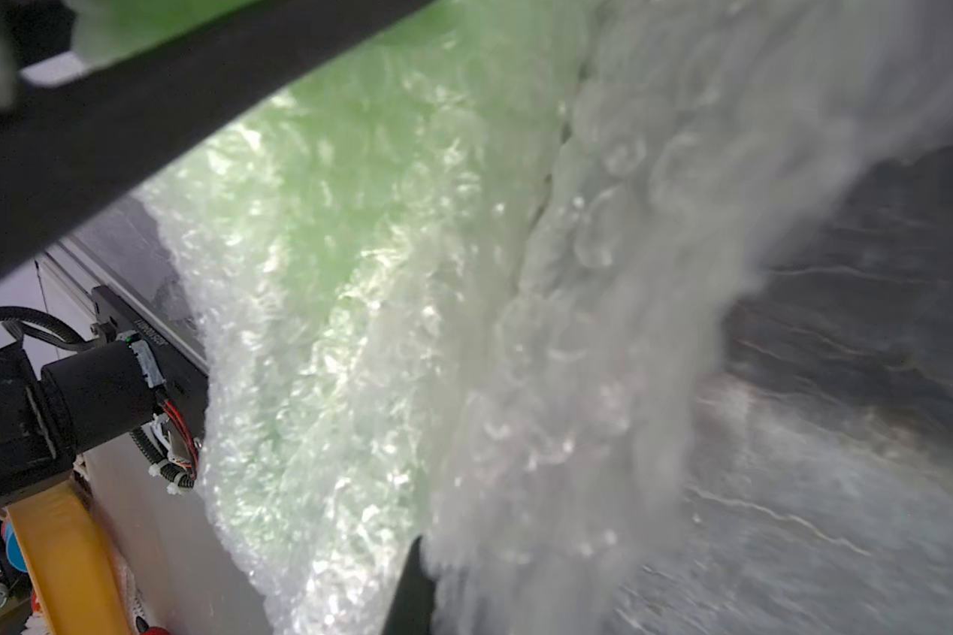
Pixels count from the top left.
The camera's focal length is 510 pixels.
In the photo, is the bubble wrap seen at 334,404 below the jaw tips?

no

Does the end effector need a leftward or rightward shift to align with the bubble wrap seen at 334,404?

left

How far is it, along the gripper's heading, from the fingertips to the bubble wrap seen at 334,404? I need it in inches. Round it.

1 in

